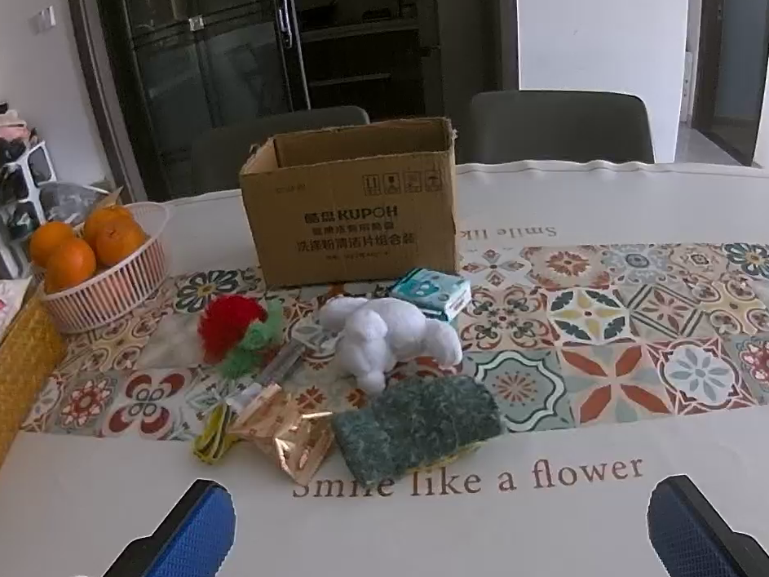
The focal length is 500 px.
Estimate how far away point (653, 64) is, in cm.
142.9
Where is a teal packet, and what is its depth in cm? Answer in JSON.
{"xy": [432, 291], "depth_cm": 51.7}
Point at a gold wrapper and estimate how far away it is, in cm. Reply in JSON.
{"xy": [285, 436], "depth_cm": 37.9}
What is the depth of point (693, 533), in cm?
8.6
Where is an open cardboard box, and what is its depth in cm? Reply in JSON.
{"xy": [355, 215], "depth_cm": 52.7}
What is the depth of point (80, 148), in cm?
154.1
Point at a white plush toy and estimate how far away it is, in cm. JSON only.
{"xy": [386, 337], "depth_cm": 43.8}
